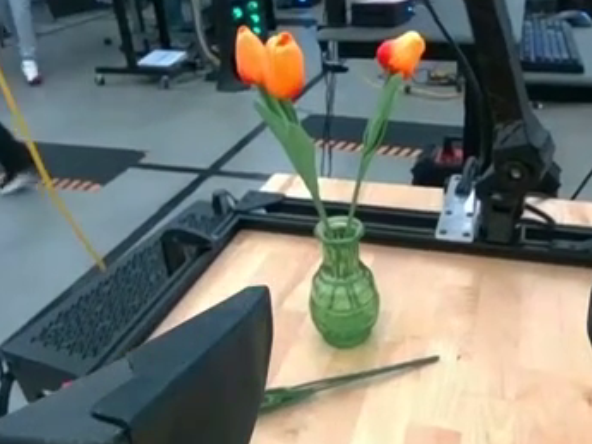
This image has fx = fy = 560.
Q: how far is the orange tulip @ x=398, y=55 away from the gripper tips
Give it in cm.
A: 38.4 centimetres
